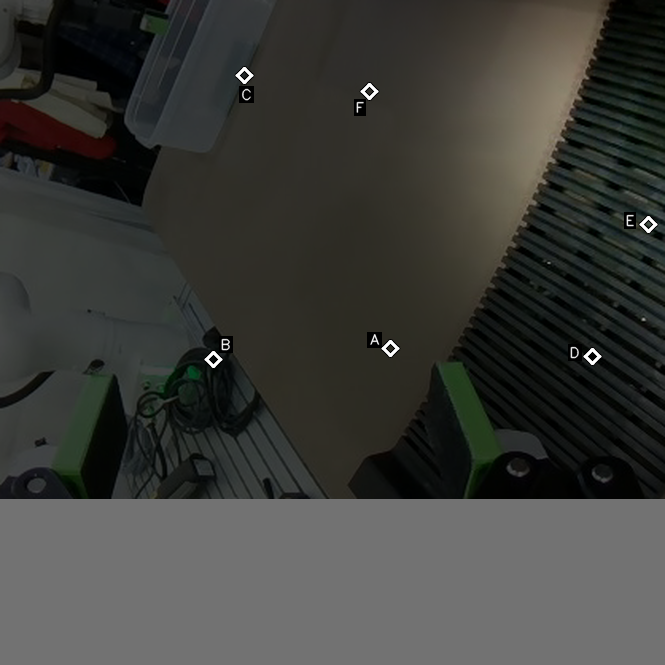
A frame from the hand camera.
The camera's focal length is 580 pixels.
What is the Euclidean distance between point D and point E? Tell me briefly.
Best guess: 8 centimeters.
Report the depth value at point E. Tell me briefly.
Close to 31 centimeters.
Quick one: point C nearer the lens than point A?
Nope
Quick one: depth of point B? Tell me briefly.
93 centimeters or so.
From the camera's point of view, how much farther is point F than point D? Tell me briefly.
About 26 centimeters.
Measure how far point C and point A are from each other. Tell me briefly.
Approximately 51 centimeters.
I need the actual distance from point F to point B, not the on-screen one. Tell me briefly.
My estimate is 55 centimeters.
